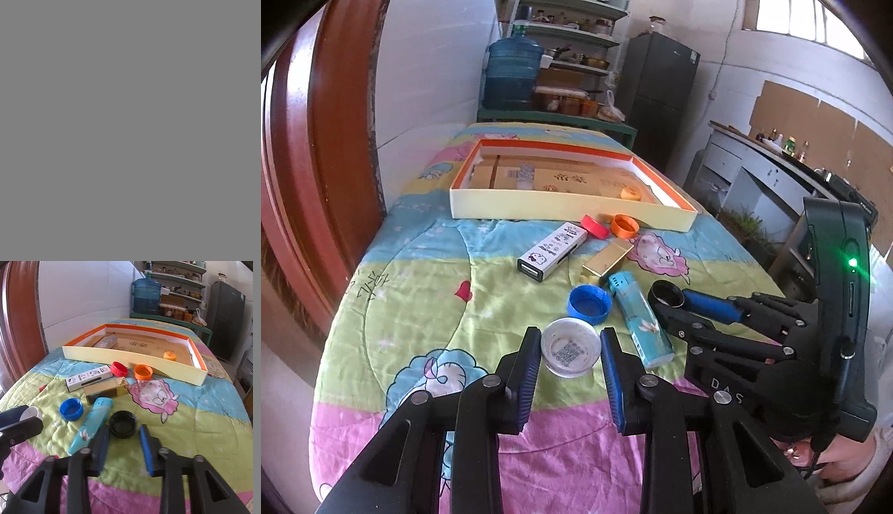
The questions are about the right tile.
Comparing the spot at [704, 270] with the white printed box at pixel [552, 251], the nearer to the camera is the white printed box at pixel [552, 251].
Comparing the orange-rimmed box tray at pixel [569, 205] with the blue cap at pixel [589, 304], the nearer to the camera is the blue cap.
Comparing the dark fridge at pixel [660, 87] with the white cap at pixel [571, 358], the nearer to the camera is the white cap.
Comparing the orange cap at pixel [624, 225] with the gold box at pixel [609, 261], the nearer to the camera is the gold box.
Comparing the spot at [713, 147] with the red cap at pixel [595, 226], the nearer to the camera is the red cap at pixel [595, 226].
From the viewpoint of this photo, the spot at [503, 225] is 22.7 cm away.
